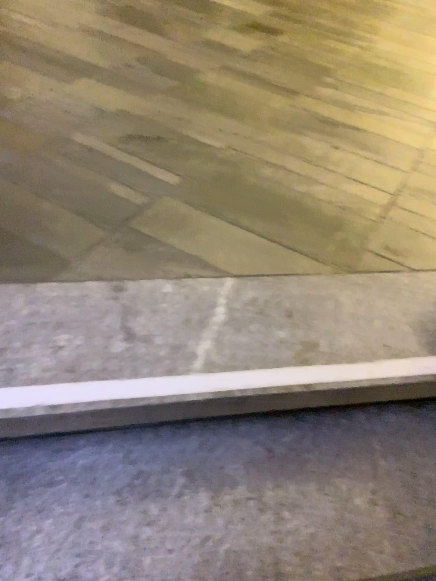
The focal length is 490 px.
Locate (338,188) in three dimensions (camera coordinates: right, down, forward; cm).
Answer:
(42, -33, 169)

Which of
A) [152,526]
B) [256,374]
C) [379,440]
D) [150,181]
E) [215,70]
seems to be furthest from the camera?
[215,70]

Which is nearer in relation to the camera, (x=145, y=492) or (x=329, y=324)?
(x=145, y=492)

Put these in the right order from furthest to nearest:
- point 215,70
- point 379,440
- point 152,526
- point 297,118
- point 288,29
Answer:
point 288,29, point 215,70, point 297,118, point 379,440, point 152,526

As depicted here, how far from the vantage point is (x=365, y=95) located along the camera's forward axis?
2461mm

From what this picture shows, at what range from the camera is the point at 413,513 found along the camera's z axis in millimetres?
1028

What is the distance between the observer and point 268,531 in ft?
3.13

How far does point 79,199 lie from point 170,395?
726 millimetres

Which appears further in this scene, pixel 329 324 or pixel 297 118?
pixel 297 118

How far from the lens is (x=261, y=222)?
57.8 inches

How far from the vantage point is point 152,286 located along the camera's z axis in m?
1.20

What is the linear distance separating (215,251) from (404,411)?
632mm

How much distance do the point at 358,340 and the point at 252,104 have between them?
1361 mm

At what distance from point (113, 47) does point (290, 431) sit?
2.12m

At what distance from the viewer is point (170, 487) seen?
0.99 meters

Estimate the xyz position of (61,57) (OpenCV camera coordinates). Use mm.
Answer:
(-715, -1045, 2230)

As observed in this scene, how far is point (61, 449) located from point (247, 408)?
0.41 metres

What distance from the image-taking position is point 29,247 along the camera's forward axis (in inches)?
49.2

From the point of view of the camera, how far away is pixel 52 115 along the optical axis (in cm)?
179

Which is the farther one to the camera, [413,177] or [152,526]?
[413,177]

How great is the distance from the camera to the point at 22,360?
100cm

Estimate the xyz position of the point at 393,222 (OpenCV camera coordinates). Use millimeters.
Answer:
(572, -202, 1582)

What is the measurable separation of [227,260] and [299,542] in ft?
2.25
